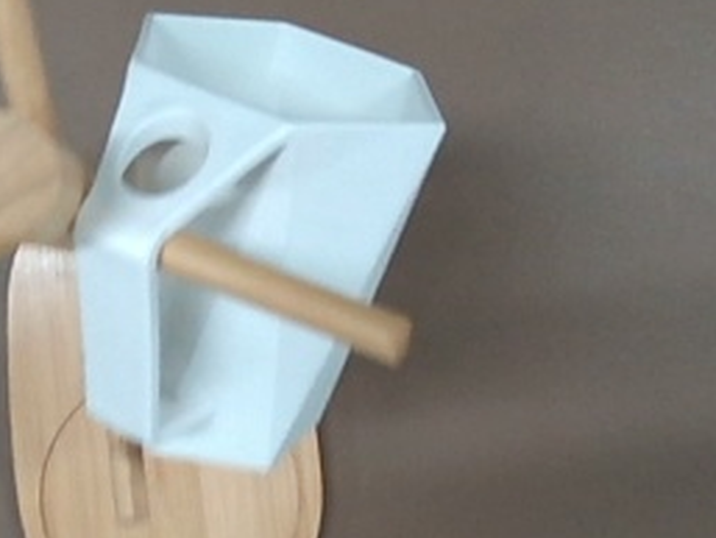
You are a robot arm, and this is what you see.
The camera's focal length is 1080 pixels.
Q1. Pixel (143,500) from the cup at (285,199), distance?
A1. Roughly 27.9 centimetres.

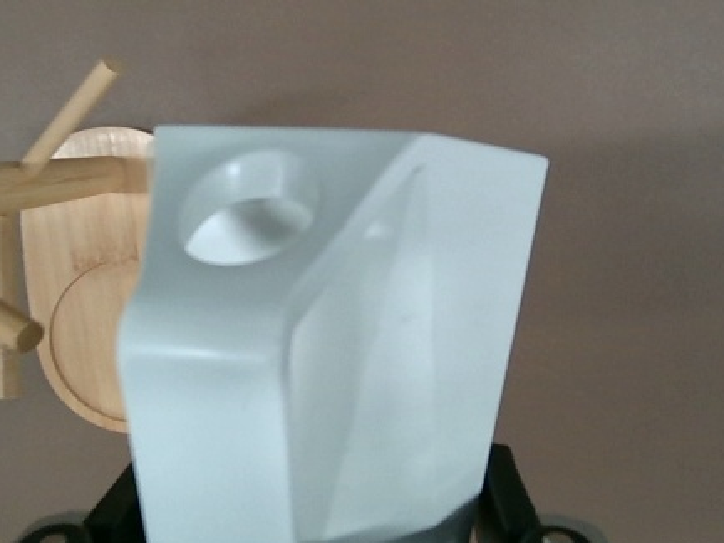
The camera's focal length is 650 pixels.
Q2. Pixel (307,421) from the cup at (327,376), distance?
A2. Roughly 1.0 centimetres.

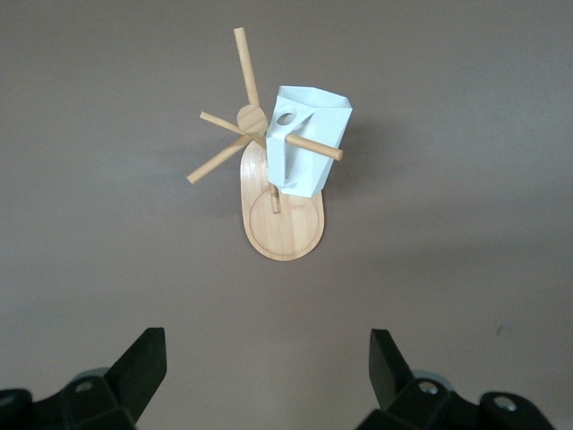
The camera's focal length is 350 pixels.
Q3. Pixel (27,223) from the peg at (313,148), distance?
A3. Roughly 58.9 centimetres.

